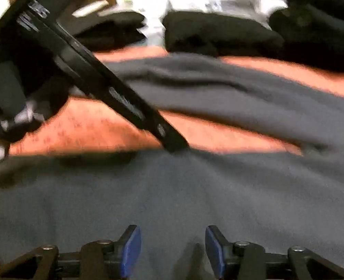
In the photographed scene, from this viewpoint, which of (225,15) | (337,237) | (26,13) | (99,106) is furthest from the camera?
(225,15)

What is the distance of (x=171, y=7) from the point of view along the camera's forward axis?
2.451 feet

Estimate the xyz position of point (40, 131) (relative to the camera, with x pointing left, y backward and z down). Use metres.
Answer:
(0.174, -0.311, -0.015)

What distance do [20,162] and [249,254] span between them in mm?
273

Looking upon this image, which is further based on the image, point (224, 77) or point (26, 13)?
point (224, 77)

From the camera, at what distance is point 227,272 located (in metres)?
0.086

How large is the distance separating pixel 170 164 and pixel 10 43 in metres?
0.182

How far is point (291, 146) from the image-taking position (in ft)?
0.939

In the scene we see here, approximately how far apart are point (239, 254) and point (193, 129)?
0.741ft

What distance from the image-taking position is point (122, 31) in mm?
476

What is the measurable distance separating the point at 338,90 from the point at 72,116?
0.470 metres

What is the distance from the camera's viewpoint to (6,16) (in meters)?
0.139

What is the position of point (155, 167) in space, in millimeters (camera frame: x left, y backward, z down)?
(16, -250, 27)

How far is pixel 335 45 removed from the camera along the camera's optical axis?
41.5 centimetres

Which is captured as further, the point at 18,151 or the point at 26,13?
the point at 18,151

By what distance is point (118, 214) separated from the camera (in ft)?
0.697

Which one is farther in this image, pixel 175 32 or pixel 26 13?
pixel 175 32

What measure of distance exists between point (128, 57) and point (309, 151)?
1.198 ft

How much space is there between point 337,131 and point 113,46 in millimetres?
429

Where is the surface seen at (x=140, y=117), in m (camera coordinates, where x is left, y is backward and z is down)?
(0.024, -0.200, -0.018)

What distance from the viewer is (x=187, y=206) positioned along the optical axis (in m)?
0.218

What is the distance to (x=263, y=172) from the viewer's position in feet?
0.784

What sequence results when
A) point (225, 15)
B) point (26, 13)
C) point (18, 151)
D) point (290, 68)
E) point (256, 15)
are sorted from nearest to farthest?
point (26, 13), point (18, 151), point (290, 68), point (225, 15), point (256, 15)
